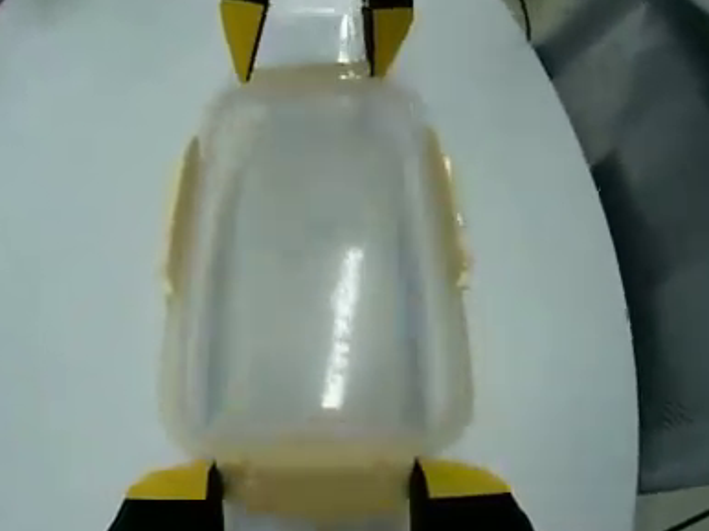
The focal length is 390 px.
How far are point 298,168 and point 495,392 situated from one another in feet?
0.55

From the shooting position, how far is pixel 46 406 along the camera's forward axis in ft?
0.53

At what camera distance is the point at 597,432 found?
0.608ft

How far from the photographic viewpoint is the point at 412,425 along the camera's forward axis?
165mm

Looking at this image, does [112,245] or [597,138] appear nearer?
[112,245]

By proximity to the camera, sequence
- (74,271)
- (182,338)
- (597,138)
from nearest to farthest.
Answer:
1. (182,338)
2. (74,271)
3. (597,138)

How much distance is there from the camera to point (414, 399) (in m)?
0.17

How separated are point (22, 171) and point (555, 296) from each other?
414 mm

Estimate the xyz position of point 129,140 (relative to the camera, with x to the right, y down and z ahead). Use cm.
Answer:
(-16.8, -9.7, 25.0)

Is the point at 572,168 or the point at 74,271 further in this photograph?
the point at 572,168

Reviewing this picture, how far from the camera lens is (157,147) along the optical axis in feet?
0.81

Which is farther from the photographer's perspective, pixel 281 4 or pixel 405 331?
pixel 281 4

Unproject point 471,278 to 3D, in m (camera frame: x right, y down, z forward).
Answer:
(0.068, 0.007, 0.221)

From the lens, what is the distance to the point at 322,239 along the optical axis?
0.20m

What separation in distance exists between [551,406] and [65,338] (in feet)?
0.94

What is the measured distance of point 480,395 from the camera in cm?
19.1

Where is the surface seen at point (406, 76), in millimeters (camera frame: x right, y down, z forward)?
(47, -160, 302)

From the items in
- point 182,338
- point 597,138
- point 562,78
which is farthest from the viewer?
point 562,78

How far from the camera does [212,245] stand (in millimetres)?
198

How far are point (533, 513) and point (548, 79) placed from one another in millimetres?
375

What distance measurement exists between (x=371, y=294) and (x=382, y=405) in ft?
0.18

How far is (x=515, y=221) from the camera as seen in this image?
0.798 feet

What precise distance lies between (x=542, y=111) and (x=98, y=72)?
0.42 metres
